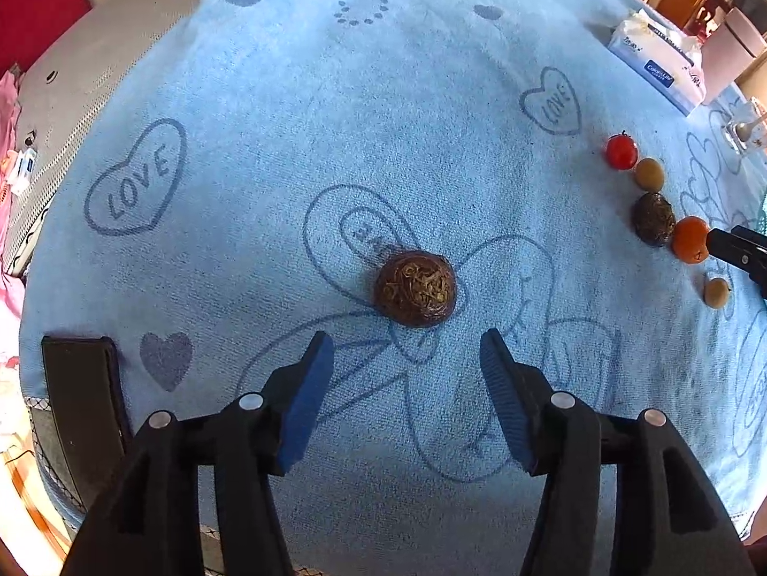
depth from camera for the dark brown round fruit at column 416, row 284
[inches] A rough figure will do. 6 inches.
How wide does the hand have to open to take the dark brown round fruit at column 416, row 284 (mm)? 38 millimetres.
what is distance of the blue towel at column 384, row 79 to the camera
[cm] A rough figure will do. 21 centimetres.
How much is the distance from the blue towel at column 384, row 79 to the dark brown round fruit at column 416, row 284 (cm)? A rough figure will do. 15 centimetres.
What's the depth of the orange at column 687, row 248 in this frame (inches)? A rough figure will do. 7 inches.
